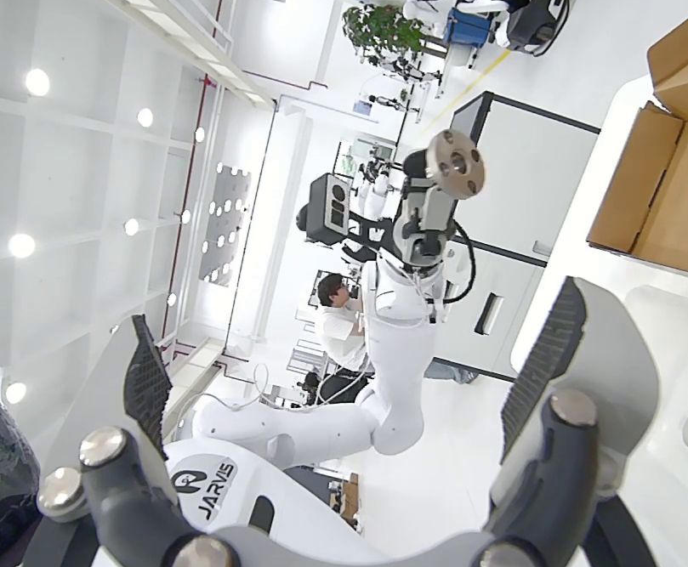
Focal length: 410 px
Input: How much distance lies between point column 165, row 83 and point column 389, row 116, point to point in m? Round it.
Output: about 3.0 m
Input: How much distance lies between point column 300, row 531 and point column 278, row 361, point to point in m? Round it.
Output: about 6.4 m
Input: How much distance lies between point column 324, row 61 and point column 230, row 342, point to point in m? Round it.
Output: about 4.6 m
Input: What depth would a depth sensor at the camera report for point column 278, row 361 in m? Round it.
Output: about 6.6 m
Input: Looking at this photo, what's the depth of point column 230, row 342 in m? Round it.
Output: about 6.7 m
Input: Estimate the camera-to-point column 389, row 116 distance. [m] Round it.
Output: about 6.1 m
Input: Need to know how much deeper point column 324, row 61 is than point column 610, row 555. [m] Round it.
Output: about 5.9 m
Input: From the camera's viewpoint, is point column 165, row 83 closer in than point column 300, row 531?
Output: nope
